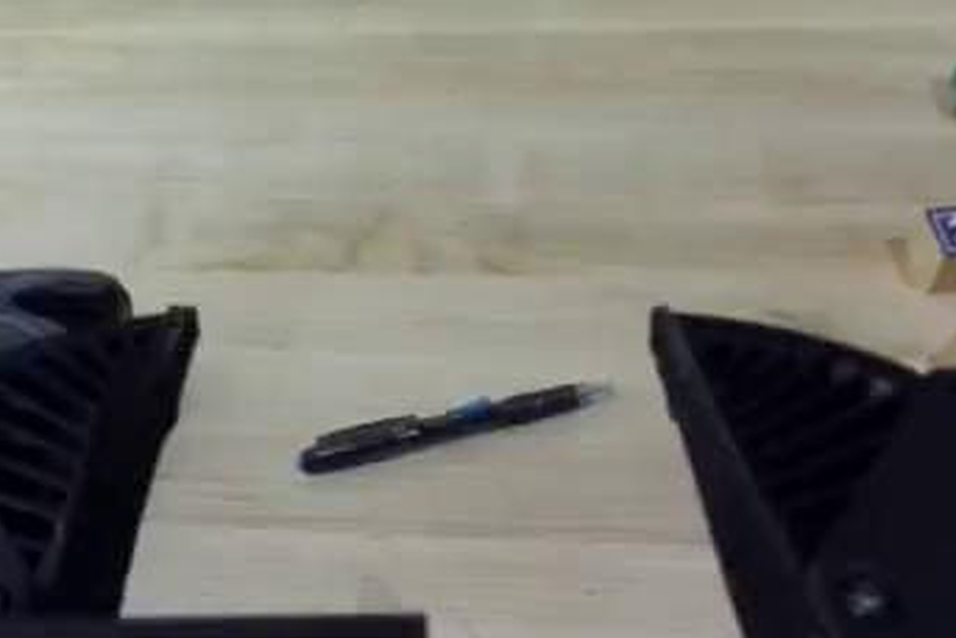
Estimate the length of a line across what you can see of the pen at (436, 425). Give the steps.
Physical size ≈ 14.2 cm
Endpoints: (298, 460), (601, 384)
Apparent size = sqrt((601 - 298)^2 + (460 - 384)^2) = 312 px
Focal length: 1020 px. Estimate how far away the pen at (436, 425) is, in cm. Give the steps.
Depth = focal length * physical size / apparent size = 1020 * 14.2 / 312 = 46.4 cm
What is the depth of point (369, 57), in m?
0.63
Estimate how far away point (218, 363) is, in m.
0.50
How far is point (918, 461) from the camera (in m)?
0.12
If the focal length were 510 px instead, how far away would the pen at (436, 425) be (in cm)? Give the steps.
Depth = focal length * physical size / apparent size = 510 * 14.2 / 312 = 23.2 cm
